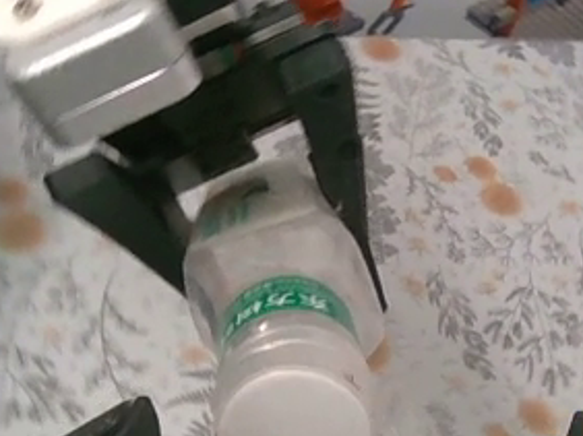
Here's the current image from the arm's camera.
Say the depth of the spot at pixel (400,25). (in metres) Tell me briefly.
Roughly 0.949 metres from the viewpoint.
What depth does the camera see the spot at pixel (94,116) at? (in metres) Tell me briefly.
I'd say 0.211 metres.
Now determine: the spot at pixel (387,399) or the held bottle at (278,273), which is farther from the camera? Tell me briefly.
The spot at pixel (387,399) is the more distant one.
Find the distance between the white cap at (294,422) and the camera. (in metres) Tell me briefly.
0.186 metres from the camera.
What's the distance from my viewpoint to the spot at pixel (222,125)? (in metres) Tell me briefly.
The camera is 0.295 metres from the spot at pixel (222,125).
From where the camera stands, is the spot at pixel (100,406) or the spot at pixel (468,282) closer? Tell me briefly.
The spot at pixel (100,406) is the nearer one.
